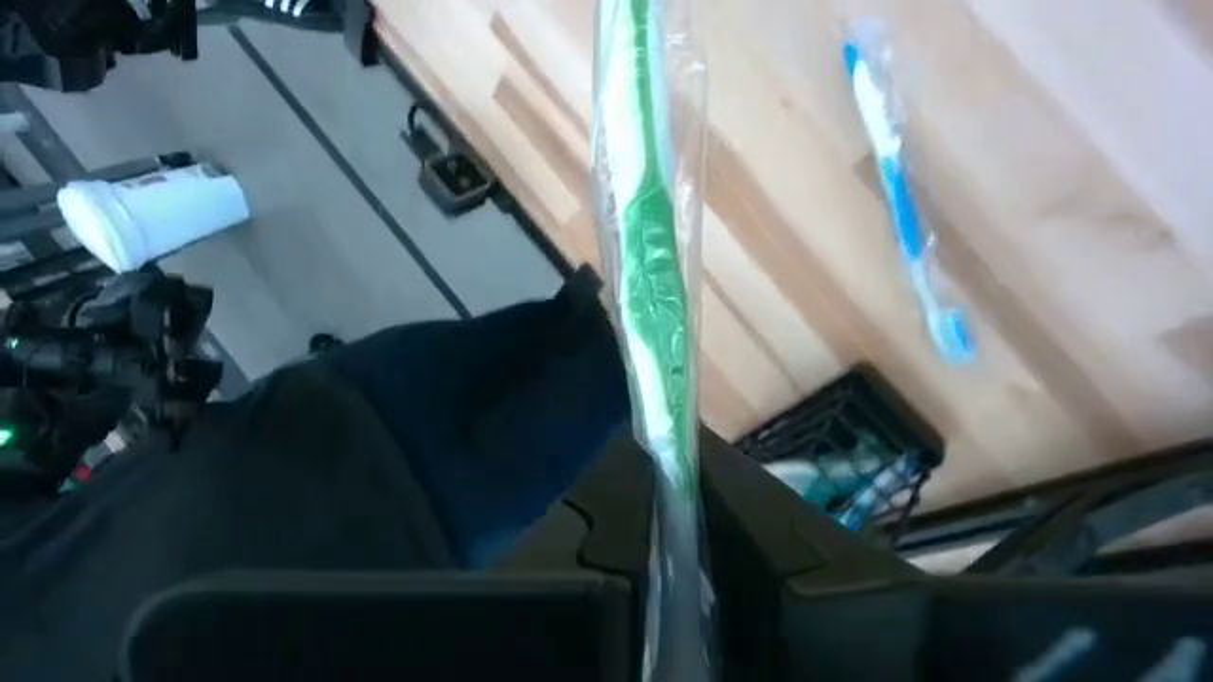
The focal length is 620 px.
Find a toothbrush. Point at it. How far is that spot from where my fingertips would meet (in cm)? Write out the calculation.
Where the fingertips would meet: at (666, 448), depth ~ 10.9 cm
Toothbrush: at (950, 328), depth ~ 34.9 cm
Ahead = object depth - fingertip depth = 34.9 - 10.9 = 24.0 cm
Right of the fingertips ~ 18.6 cm
Down from the fingertips ~ -2.7 cm
Distance = sqrt(ahead**2 + right**2 + down**2) = sqrt(24.0**2 + 18.6**2 + (-2.7)**2) = 30.5 cm
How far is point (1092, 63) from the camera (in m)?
0.26
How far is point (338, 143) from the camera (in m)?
2.20
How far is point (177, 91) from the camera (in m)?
2.80
